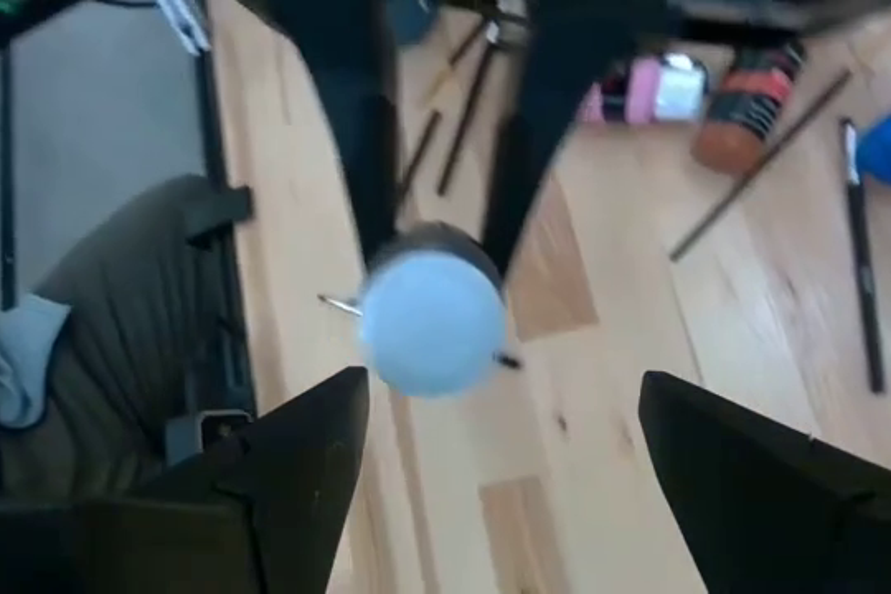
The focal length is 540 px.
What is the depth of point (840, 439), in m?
0.257
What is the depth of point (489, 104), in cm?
34.3
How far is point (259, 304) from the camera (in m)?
0.373
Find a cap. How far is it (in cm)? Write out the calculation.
Position in the image: (429, 322)
Endpoints: (433, 249), (433, 395)
Size in pixels = 395 - 249 = 146 px
True size ≈ 2.6 cm
Depth = focal length * true size / size in pixels = 540 * 2.6 / 146 = 9.6 cm
